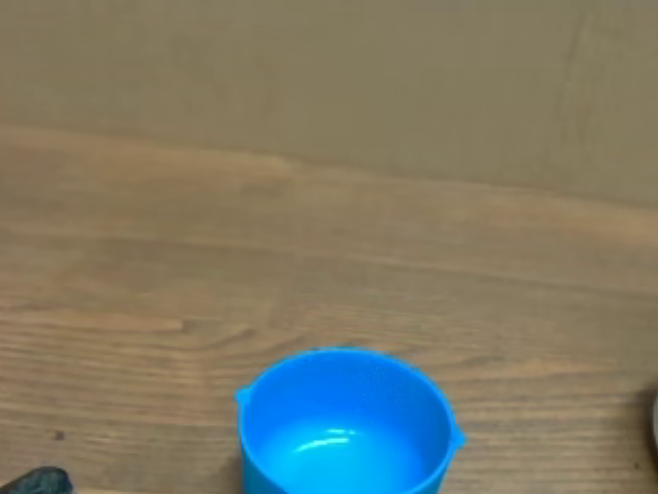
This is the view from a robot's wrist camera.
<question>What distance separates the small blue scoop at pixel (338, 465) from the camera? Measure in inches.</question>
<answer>12.1</answer>
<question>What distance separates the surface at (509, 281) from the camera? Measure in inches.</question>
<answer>18.6</answer>
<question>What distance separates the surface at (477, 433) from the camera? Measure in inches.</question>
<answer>13.5</answer>
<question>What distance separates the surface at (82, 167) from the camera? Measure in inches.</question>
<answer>22.4</answer>
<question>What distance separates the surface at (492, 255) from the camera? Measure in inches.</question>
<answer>19.7</answer>
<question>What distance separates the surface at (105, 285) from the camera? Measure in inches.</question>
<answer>17.0</answer>
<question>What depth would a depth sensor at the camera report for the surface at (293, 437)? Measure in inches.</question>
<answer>12.2</answer>
